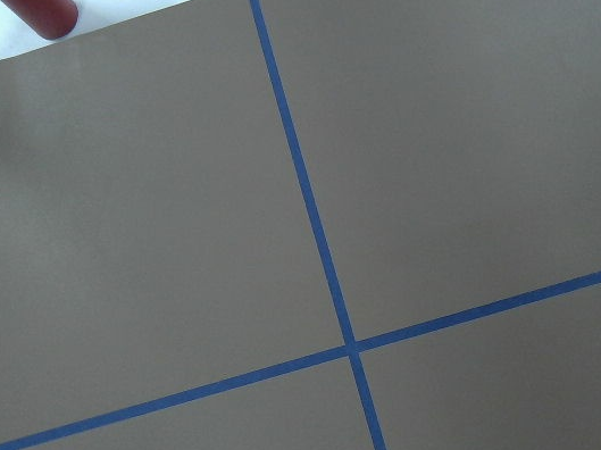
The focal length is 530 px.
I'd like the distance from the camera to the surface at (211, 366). around 50 centimeters
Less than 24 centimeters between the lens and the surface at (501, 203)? nope
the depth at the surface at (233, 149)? around 54 centimeters
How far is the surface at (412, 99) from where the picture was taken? around 53 centimeters
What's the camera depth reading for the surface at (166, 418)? around 50 centimeters
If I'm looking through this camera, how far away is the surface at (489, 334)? around 48 centimeters
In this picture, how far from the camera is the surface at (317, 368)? around 49 centimeters
